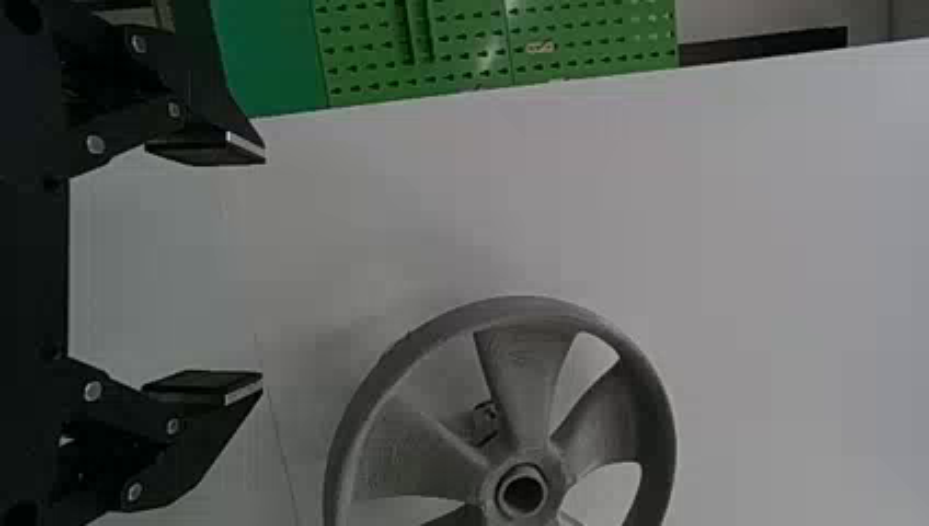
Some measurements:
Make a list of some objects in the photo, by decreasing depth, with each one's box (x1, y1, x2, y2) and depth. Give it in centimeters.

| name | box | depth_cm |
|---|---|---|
| green perforated panel | [506, 0, 677, 85] | 119.0 |
| green perforated panel | [313, 0, 513, 107] | 113.0 |
| gray spoked wheel | [324, 298, 677, 526] | 34.2 |

